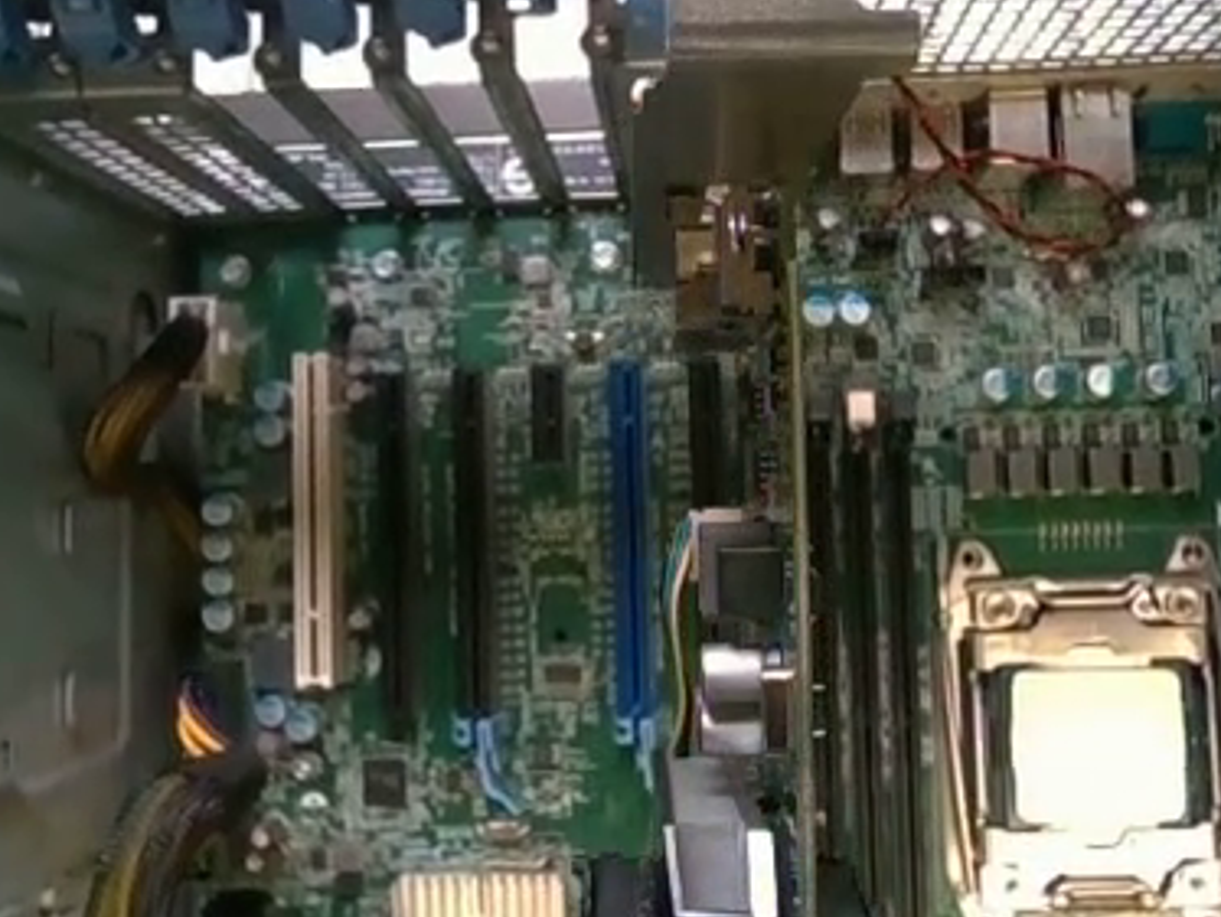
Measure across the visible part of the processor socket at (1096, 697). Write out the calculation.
Physical size ~ 8.3 cm
Opposite edges: (1095, 580), (1100, 910)
Size in the image = sqrt((1100 - 1095)**2 + (910 - 580)**2) = 330 px
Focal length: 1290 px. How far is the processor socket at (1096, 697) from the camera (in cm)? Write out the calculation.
Depth = focal length * physical size / size in the image = 1290 * 8.3 / 330 = 32.4 cm
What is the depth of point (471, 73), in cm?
24.8
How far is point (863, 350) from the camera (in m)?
0.339
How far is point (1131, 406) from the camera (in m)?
0.333
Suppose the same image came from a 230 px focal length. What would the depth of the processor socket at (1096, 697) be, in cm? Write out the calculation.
Depth = focal length * physical size / size in the image = 230 * 8.3 / 330 = 5.8 cm
